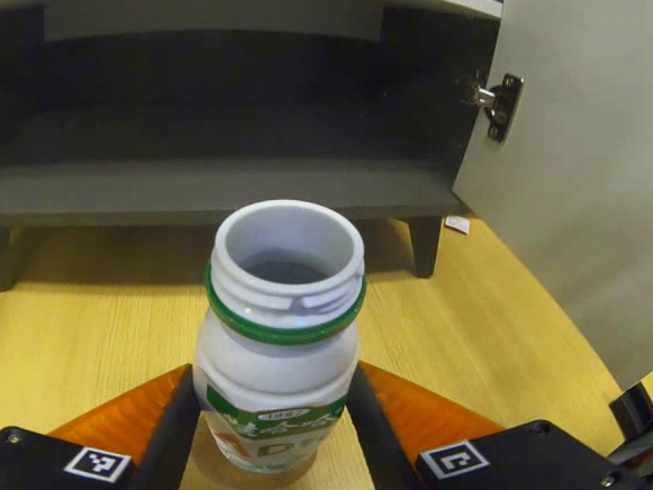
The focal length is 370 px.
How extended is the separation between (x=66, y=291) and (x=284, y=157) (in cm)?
27.1

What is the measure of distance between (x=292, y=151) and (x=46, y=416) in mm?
359

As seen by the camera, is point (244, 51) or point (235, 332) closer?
point (235, 332)

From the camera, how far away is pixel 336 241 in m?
0.101

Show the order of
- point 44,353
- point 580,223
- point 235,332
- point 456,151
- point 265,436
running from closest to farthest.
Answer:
1. point 235,332
2. point 265,436
3. point 580,223
4. point 44,353
5. point 456,151

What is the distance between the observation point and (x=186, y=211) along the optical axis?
24.3cm

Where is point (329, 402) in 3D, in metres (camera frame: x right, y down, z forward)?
(0.003, 0.063, 0.115)

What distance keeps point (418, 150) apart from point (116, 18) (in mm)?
446

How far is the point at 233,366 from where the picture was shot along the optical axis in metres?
0.098

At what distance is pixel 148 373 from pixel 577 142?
37.0cm

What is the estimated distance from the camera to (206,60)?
1.353 ft

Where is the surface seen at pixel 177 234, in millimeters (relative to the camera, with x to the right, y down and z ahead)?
(-173, -12, 392)

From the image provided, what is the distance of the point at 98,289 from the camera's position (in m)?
0.306

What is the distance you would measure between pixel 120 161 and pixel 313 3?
0.363 m

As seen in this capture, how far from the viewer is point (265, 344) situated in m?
0.090

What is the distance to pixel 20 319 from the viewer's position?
0.819 feet

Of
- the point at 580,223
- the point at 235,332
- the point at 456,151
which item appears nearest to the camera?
the point at 235,332

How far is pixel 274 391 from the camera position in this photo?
10.0 cm

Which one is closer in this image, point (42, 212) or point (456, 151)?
point (42, 212)

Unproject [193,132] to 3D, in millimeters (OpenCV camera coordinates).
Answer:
(-140, -136, 346)

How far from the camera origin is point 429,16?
317 millimetres

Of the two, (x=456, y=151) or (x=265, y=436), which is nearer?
(x=265, y=436)

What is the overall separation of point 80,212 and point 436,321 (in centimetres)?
34.9
